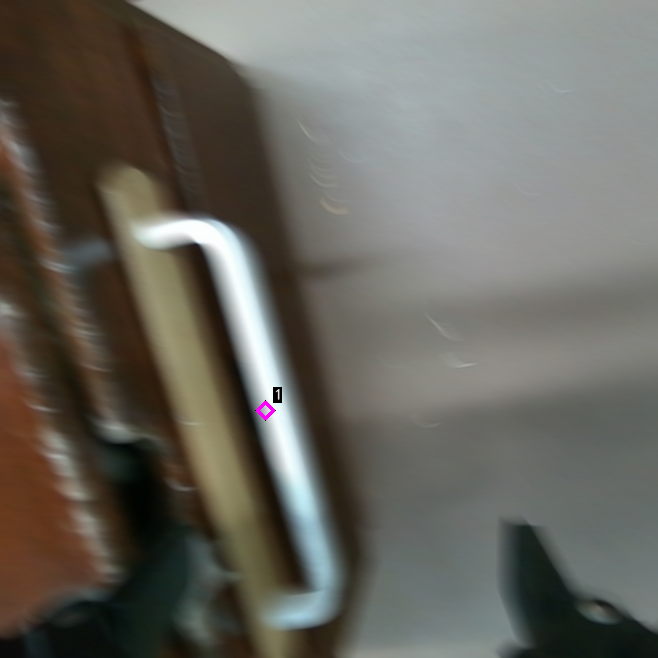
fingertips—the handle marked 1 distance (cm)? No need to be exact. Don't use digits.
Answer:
Six centimetres
